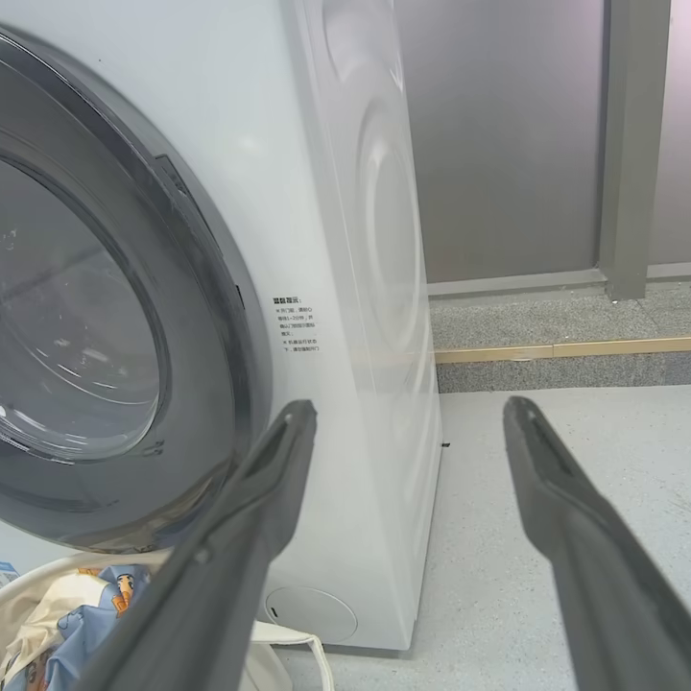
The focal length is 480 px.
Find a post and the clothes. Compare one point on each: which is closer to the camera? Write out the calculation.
Post: pixel (634, 143), depth ≈ 111.3 cm
Clothes: pixel (85, 613), depth ≈ 44.9 cm
Compare the depths: 44.9 < 111.3
Closer to the camera: clothes
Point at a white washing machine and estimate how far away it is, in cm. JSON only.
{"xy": [355, 239], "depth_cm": 43.3}
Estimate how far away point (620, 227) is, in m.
1.20
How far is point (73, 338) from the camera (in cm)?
48.9
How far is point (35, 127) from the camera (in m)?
0.34
